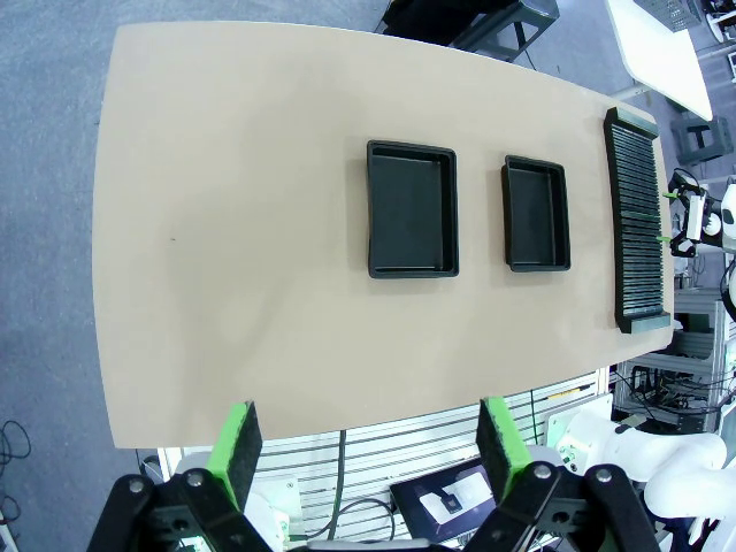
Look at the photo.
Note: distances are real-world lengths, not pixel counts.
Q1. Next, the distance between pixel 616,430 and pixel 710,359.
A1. ~113.7 cm

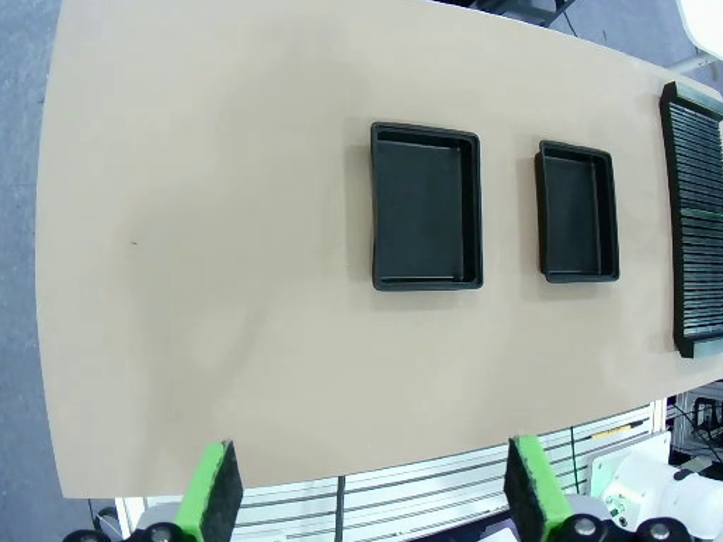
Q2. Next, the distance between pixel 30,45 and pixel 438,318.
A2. ~143.6 cm

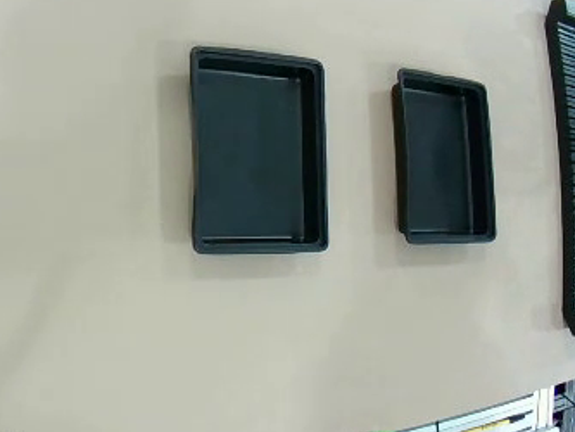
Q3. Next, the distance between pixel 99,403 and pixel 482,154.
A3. ~51.3 cm

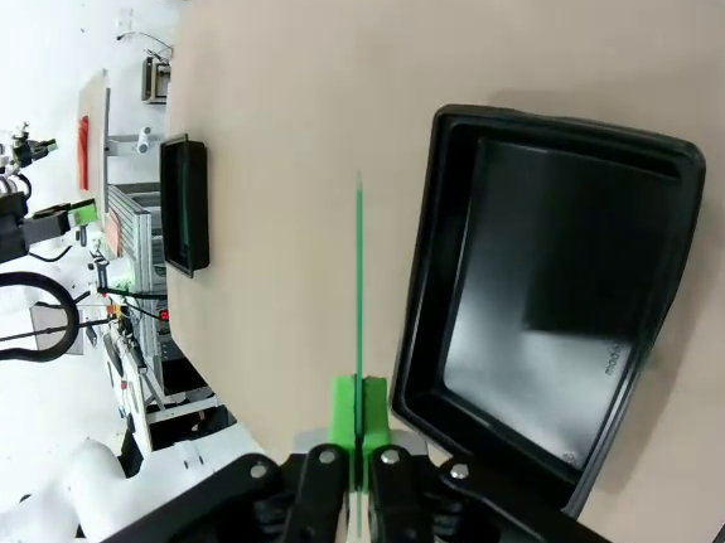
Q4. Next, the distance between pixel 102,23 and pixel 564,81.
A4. ~326.3 cm

